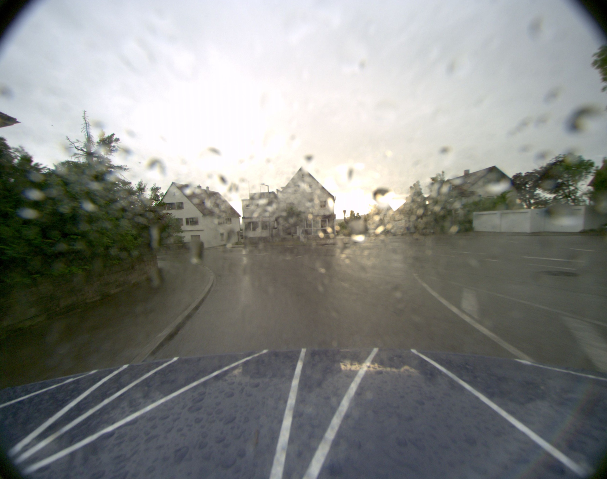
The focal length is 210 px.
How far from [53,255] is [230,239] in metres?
41.0

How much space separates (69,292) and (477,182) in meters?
45.8

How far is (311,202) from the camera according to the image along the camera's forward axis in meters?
34.2

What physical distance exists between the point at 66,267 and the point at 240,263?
30.6 ft

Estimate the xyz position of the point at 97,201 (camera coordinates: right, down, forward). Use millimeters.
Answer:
(-6644, -1311, 6840)

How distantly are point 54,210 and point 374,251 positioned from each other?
14791 mm

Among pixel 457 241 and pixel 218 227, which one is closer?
pixel 457 241

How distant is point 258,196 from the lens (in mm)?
34801

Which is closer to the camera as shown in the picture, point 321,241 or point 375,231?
point 321,241

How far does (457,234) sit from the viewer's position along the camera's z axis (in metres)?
27.7

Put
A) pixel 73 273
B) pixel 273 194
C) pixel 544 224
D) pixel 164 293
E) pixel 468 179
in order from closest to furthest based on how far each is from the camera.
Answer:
pixel 73 273 < pixel 164 293 < pixel 544 224 < pixel 273 194 < pixel 468 179

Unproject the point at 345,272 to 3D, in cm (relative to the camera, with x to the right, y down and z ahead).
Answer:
(166, 124, 866)

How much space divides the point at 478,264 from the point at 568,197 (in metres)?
47.6

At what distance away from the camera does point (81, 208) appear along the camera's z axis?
574 centimetres

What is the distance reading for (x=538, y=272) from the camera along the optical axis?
21.0ft

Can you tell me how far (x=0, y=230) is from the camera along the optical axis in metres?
4.15

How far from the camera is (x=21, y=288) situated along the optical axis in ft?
13.6

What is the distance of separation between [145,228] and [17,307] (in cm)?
678

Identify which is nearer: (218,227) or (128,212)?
(128,212)

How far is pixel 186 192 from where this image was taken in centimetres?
3731

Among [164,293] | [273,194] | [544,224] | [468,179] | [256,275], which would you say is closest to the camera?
[164,293]

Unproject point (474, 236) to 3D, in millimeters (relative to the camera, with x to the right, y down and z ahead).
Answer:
(18891, -638, 23715)

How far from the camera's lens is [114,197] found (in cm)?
758
